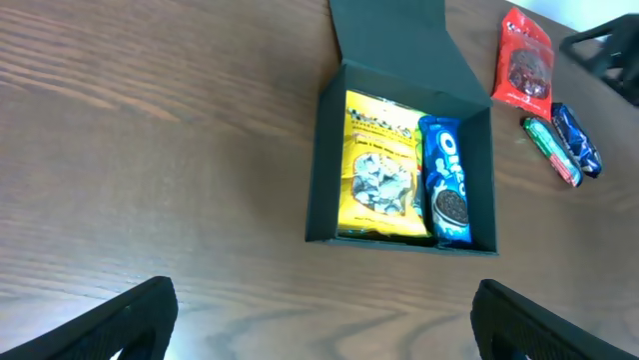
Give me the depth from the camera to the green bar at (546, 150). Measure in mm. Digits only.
513
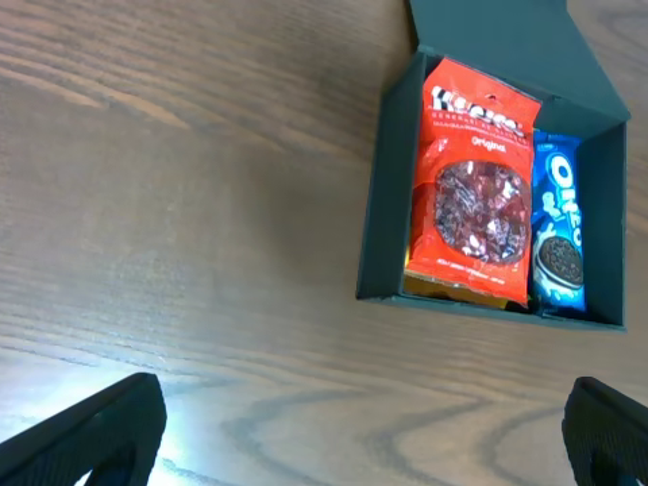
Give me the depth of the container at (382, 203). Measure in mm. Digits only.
343
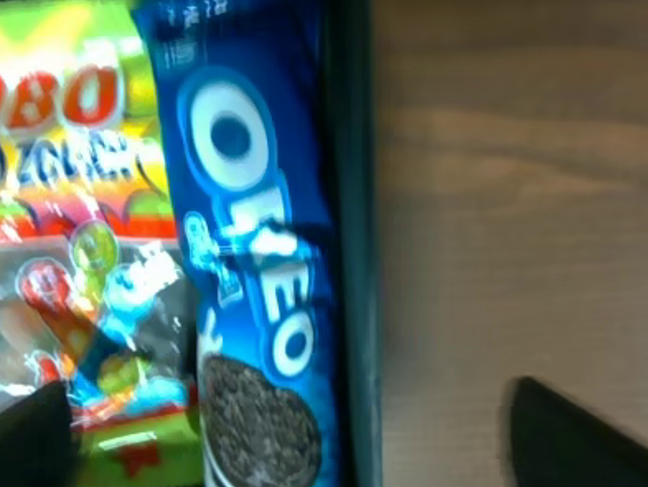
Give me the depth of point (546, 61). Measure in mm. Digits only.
185
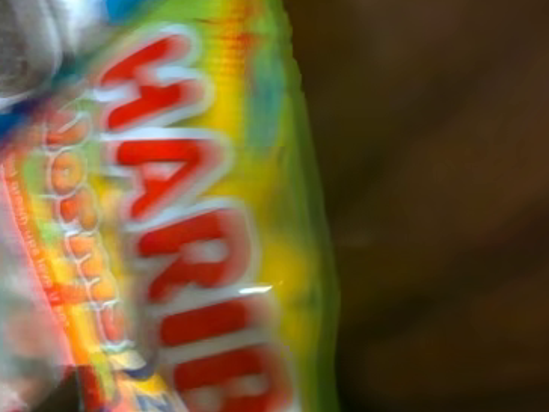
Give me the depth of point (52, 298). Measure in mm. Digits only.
102
